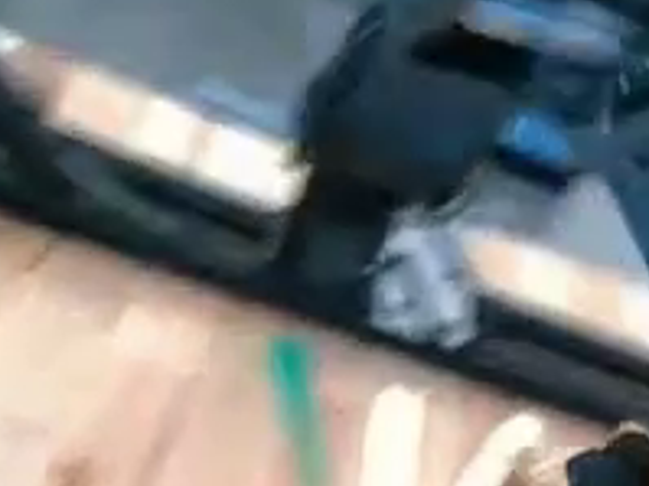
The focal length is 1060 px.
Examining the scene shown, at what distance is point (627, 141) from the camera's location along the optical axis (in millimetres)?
206

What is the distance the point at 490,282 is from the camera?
2.207ft

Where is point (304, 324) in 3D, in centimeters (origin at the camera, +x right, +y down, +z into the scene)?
(-0.8, 4.4, 58.3)

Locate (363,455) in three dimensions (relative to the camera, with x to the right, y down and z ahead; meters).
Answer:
(0.020, 0.102, 0.515)

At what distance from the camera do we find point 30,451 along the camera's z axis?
0.455 metres

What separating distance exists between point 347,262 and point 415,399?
8.2 cm

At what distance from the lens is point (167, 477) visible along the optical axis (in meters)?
0.466

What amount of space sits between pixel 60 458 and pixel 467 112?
0.778ft

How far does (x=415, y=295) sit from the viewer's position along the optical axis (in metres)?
0.594

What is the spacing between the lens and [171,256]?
579mm

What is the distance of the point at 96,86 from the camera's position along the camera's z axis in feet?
2.318

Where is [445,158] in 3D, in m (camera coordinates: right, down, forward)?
(0.062, -0.042, 0.536)

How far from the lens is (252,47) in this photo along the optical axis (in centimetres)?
264.8

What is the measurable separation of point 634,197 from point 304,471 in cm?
31.3

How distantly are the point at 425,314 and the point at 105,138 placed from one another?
214 mm

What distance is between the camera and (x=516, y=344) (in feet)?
2.014
